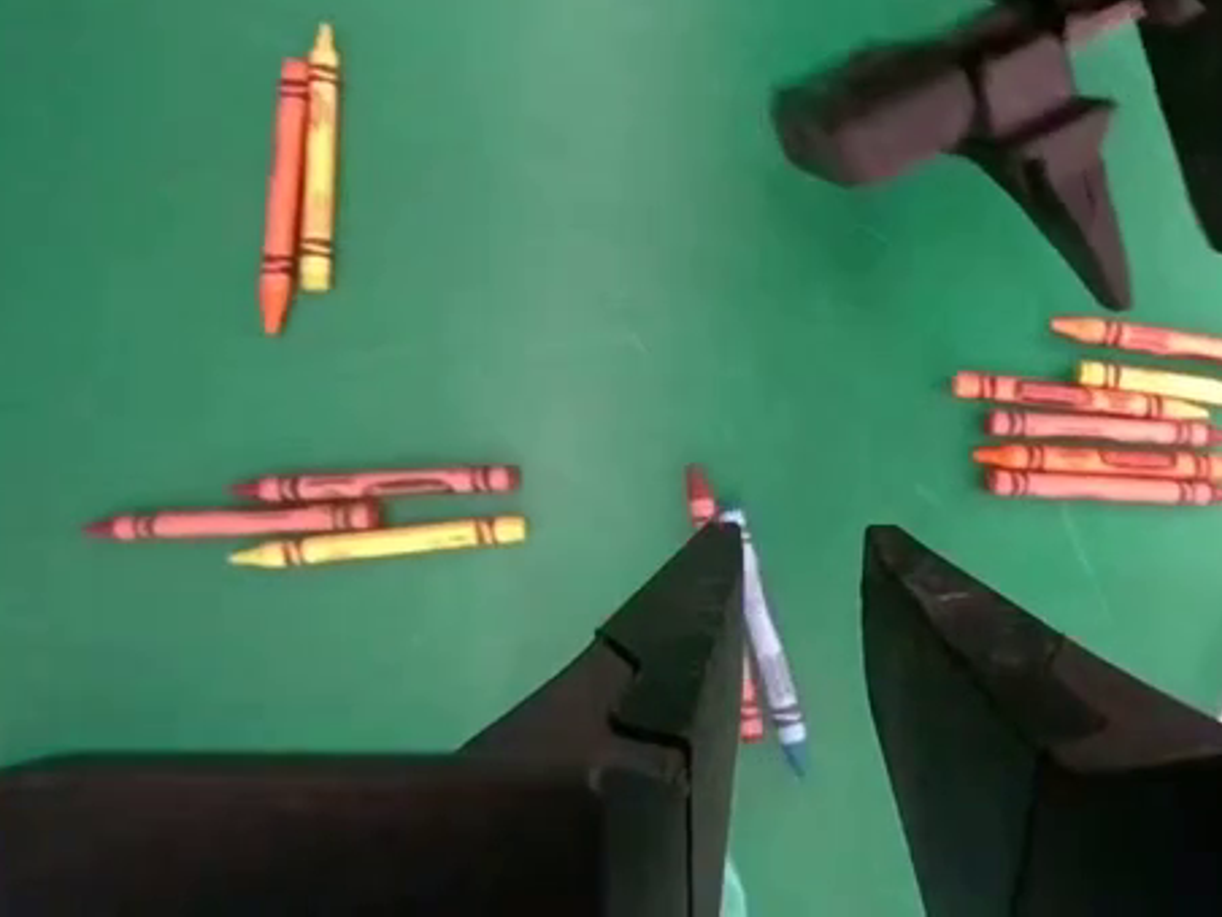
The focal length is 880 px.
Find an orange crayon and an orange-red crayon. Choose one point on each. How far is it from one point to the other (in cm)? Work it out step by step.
Orange crayon: pixel (971, 385), depth ~ 30.1 cm
Orange-red crayon: pixel (293, 79), depth ~ 29.5 cm
Difference across the image ~ 25.2 cm
Depth difference = 30.1 - 29.5 = 0.6 cm
Distance = sqrt(difference across the image**2 + depth difference**2) = sqrt(25.2**2 + 0.6**2) = 25.2 cm
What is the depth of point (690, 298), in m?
0.30
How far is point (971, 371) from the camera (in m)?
0.31
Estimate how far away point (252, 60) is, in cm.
29.9
